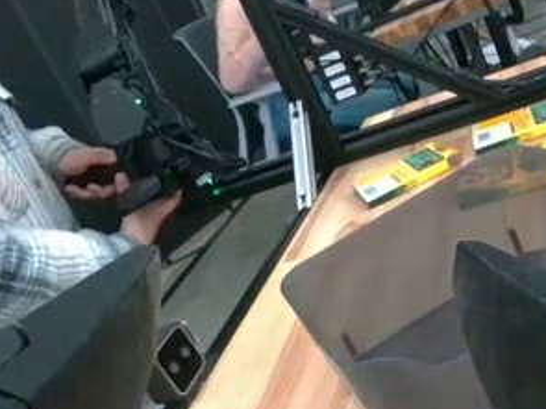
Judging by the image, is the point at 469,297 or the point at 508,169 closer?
the point at 469,297

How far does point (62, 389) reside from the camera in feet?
0.201

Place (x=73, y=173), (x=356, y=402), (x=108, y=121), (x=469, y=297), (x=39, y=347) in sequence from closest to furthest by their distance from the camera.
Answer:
(x=39, y=347) → (x=469, y=297) → (x=356, y=402) → (x=108, y=121) → (x=73, y=173)

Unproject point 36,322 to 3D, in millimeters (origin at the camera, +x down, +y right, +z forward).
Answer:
(14, -29, 72)

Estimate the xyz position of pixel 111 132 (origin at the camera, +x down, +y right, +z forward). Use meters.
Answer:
(-0.079, -0.176, 0.650)

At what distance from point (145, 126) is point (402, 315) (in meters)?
0.360

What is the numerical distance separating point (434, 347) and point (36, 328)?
0.356 m

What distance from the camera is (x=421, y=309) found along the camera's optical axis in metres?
0.420

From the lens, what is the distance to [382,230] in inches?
15.94

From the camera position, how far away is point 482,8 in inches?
54.78

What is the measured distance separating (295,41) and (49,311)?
703mm

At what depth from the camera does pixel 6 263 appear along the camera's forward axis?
589 millimetres

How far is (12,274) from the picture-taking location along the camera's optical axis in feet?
1.938

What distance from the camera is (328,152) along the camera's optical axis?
31.26 inches

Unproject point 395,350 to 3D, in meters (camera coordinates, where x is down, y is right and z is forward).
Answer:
(0.097, 0.081, 0.405)

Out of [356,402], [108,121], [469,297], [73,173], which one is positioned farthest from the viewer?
[73,173]

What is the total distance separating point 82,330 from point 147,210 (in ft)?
2.074

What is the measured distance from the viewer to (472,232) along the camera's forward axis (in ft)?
1.366

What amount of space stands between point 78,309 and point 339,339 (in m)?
0.338

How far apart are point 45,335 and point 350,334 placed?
351 mm

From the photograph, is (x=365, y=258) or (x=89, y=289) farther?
(x=365, y=258)

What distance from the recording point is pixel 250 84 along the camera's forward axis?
2222 millimetres

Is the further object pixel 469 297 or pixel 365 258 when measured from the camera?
pixel 365 258
